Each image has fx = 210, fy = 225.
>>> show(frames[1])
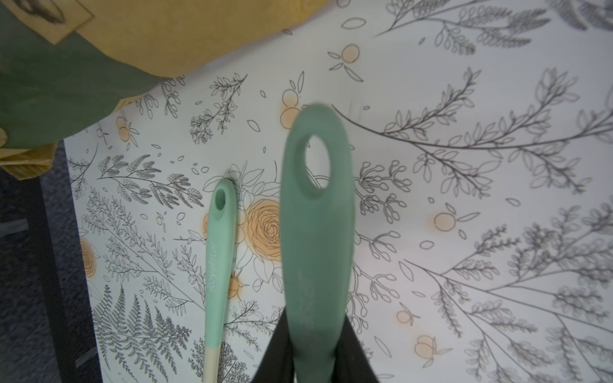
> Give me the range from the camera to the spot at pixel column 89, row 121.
13.3 centimetres
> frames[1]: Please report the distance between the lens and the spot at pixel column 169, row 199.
16.2 centimetres
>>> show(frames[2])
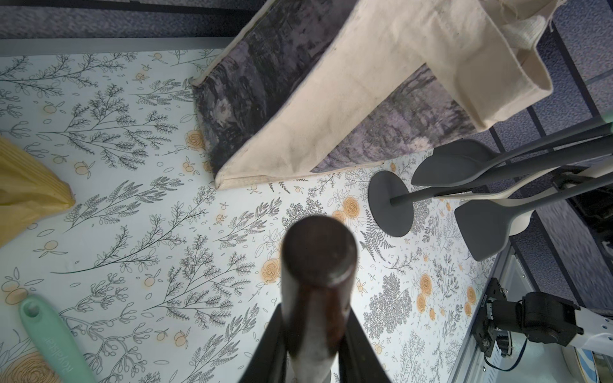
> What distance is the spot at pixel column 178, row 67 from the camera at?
31.0 centimetres
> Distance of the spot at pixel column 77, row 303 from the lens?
20.4 centimetres
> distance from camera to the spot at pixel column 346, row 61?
20.4 centimetres
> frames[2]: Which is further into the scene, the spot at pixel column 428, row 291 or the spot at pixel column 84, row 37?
The spot at pixel column 428, row 291
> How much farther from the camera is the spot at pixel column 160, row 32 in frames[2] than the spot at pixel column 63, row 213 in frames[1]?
9.1 centimetres
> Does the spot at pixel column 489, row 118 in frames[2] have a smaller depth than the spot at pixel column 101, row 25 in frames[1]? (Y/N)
N
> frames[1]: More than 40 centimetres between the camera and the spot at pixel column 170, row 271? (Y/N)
N
